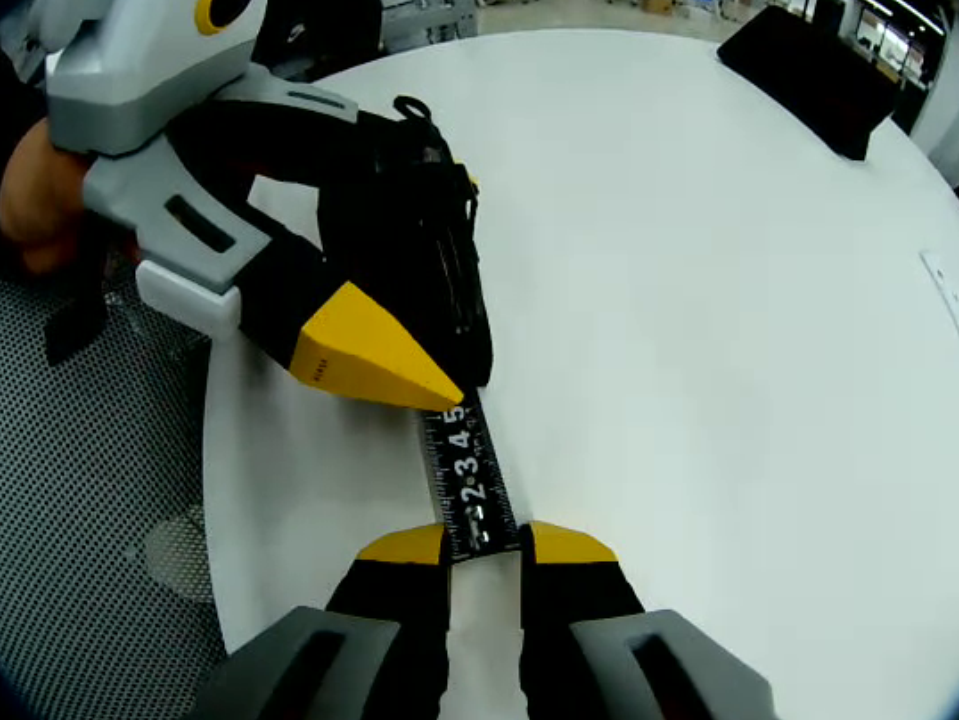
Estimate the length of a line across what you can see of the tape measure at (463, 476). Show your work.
Physical size: about 2.1 cm
Endpoints: (433, 485), (497, 468)
Size in pixels = sqrt((497 - 433)^2 + (485 - 468)^2) = 66 px
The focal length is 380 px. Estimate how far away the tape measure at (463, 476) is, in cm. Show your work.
Distance from the camera = focal length * physical size / size in pixels = 380 * 2.1 / 66 = 12.1 cm
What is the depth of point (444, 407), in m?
0.112
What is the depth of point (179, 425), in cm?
16.5
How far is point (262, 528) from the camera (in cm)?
13.2
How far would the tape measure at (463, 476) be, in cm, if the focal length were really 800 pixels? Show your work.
Distance from the camera = focal length * physical size / size in pixels = 800 * 2.1 / 66 = 25.5 cm
